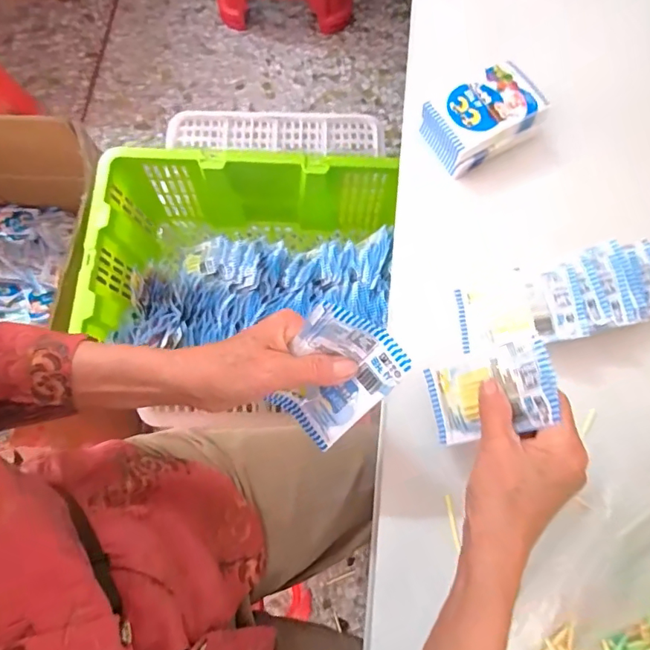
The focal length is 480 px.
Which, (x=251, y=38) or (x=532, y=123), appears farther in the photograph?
(x=251, y=38)

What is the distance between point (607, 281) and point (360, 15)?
1.25m

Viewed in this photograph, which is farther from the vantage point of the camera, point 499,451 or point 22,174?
point 22,174

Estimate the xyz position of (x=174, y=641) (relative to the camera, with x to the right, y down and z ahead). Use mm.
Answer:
(-100, 209, 316)

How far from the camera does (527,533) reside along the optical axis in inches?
11.31

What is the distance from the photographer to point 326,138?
925mm

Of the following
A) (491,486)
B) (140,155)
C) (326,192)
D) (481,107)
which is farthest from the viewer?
(326,192)

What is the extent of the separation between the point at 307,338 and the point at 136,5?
4.872 ft

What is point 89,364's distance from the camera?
335 millimetres

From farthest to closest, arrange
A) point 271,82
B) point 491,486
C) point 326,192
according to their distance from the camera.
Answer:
1. point 271,82
2. point 326,192
3. point 491,486

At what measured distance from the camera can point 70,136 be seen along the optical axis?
2.570 feet

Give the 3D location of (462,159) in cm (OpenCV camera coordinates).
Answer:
(13.6, -16.4, 47.3)

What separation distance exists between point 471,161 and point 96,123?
115.4cm

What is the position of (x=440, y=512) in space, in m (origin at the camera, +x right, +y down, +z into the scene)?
(0.099, 0.160, 0.409)

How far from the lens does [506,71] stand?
47.5cm

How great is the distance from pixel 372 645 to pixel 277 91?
1.31 metres

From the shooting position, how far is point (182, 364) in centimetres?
33.0

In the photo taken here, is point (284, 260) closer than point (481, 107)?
No

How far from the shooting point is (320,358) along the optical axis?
334 mm

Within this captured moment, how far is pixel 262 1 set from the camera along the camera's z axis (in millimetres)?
1304

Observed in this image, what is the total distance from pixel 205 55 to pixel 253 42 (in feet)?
0.47

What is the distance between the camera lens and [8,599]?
0.23 m

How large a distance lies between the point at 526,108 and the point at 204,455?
1.561 ft
